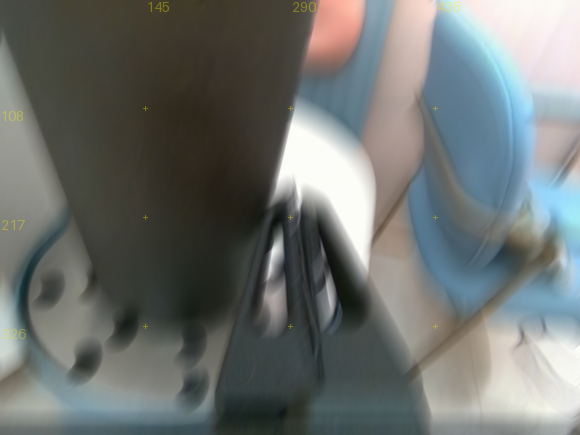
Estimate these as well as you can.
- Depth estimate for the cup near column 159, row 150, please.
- 94 mm
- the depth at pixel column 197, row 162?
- 101 mm
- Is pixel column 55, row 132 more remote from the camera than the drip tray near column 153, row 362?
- no
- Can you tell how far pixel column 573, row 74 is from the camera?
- 1030 mm
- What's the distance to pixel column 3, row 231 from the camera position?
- 138 mm
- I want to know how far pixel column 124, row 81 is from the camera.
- 78 mm
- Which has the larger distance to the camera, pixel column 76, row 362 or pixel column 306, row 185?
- pixel column 306, row 185
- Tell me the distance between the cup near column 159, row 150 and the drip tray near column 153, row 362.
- 85 mm
